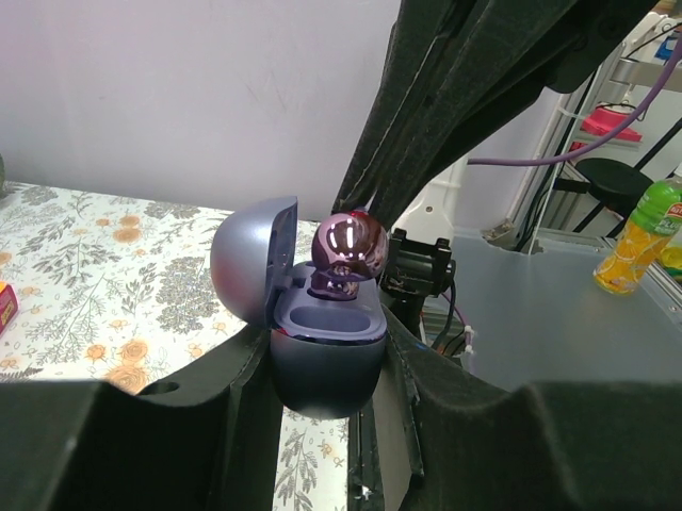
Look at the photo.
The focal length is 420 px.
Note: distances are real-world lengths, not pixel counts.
1. Please compute the straight-line distance between point x=71, y=69 and point x=101, y=144. Tell me briefly.
Roughly 12.0 cm.
2. Estimate how far from the lens point x=418, y=249 is. Tell me briefly.
Estimated at 44.7 cm.
3. camera to point x=101, y=144 distance pls
Tell me briefly.
It's roughly 71.7 cm from the lens.
4. How far back is point x=489, y=311 relative to point x=371, y=434, as seen by the camera? Tell me briefly.
18.6 cm farther.
5. Depth to point x=534, y=234, please. Tell me briefly.
73.4 cm from the camera.
6. Which sits closer to the camera, point x=71, y=69 or point x=400, y=275, in this frame? Tell me briefly.
Point x=400, y=275.
7. How far off is point x=371, y=434 from point x=418, y=249? Tell me briefly.
About 19.7 cm.
8. How far are point x=534, y=234 and point x=400, y=275 from each other? Tell me briefly.
About 40.1 cm, straight-line.
